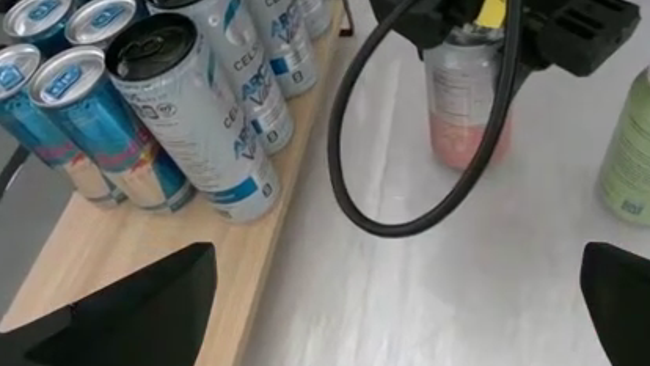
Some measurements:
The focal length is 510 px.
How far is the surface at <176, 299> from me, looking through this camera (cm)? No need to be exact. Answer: From where the picture was taken, the surface at <176, 299> is about 9 centimeters away.
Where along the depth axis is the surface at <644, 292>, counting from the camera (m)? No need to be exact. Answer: Along the camera's viewing axis, the surface at <644, 292> is 0.08 meters out.
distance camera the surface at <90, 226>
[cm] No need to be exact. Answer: Measured from the camera, the surface at <90, 226> is 42 centimeters away.
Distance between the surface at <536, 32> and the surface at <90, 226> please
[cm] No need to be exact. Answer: As the crow flies, the surface at <536, 32> to the surface at <90, 226> is 36 centimeters.
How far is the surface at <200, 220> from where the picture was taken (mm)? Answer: The camera sees the surface at <200, 220> at a depth of 397 millimeters.
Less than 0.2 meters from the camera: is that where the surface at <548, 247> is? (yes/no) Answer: No
